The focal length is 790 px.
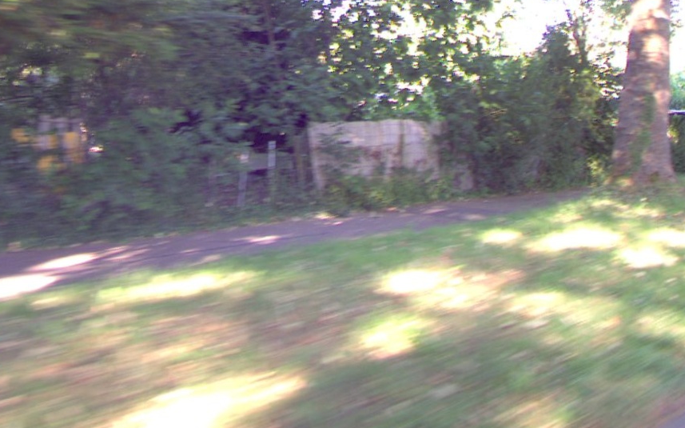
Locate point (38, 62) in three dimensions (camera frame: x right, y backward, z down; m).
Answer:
(-4.36, -10.84, -2.06)

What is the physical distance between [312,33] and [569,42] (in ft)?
25.7

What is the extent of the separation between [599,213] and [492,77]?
794cm

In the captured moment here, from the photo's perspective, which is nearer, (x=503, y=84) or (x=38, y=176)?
(x=38, y=176)

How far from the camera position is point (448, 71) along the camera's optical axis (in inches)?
804

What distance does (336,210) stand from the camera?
14.6m

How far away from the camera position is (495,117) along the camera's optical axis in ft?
63.9

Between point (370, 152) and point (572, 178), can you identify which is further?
point (572, 178)

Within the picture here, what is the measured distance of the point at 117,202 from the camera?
11344 mm

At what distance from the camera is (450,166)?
727 inches

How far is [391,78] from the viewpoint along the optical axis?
70.2 feet

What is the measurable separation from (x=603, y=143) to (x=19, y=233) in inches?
727

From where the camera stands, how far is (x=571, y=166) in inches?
880

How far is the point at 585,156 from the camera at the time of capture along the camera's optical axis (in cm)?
2151

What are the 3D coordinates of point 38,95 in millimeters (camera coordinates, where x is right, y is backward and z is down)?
(-5086, -12701, -1863)

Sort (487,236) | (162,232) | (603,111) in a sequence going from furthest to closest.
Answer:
(603,111) > (162,232) > (487,236)

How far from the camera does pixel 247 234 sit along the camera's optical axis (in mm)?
12044

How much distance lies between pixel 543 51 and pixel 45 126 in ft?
50.0

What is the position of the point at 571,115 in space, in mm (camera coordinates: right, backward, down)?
(6103, -22281, -2607)

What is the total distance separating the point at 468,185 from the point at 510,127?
5.66 ft

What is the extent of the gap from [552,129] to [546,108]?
0.89 m

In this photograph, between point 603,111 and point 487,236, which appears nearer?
point 487,236

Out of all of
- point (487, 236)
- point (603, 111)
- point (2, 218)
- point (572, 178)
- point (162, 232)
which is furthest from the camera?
point (603, 111)
